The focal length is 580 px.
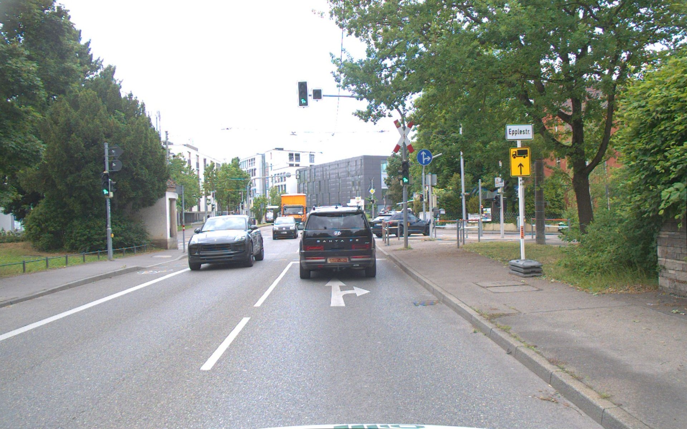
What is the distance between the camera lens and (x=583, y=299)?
8.89 m

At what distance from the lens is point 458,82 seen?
16778 millimetres

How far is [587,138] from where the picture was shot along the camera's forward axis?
17586mm

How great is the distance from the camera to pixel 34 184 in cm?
2422

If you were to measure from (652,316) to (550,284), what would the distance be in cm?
305

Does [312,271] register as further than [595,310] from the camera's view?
Yes

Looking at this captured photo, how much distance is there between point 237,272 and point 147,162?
12574 millimetres

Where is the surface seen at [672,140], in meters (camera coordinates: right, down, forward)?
(4.33, -0.90, 7.72)

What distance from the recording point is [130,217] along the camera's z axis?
27588 mm

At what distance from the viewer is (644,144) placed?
818 cm

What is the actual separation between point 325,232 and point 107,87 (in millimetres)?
19098

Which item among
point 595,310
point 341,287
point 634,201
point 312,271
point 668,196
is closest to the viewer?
point 668,196

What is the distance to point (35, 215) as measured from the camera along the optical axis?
25.8m

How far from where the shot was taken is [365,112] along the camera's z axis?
20092mm

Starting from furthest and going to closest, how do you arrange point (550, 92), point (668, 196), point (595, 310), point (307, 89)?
point (307, 89) > point (550, 92) > point (595, 310) > point (668, 196)

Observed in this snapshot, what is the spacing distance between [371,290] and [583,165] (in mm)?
9205

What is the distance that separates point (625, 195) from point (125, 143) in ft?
69.5

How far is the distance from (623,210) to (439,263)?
21.8ft

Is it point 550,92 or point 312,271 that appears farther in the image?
point 550,92

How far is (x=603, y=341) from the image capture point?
20.5ft

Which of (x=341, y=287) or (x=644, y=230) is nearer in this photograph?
(x=644, y=230)

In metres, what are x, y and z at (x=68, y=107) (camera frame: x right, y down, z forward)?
(-11.72, -4.11, 24.13)

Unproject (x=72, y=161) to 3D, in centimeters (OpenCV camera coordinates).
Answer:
(-1178, -201, 2454)
